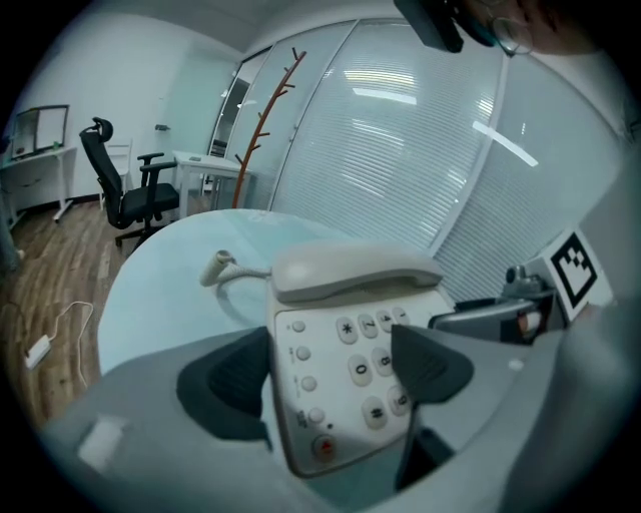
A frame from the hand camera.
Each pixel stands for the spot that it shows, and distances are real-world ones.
**Question:** I'd like to know the distance between the point at column 235, row 230 and the point at column 353, row 301. Tell me briefly.
**Answer:** Estimated: 350 mm.

**Question:** Compute the depth difference, the point at column 357, row 231 minus the point at column 376, row 377. Tell me briefly.
**Answer:** About 751 mm further away.

**Question:** Compute the depth of the point at column 236, row 160 in camera coordinates. Tell me briefly.
**Answer:** Maybe 1321 mm.

